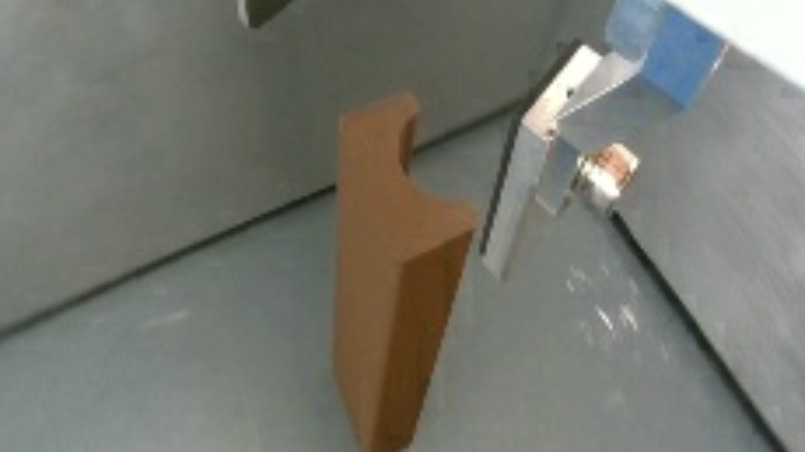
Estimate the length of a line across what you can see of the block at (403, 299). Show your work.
Real span ≈ 15.1 cm
Endpoints: (400, 451), (408, 97)
Apparent span = √((408 - 400)² + (451 - 97)²) = 354 px
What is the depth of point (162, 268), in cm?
33.2
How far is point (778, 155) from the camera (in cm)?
30.4
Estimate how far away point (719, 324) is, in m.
0.311
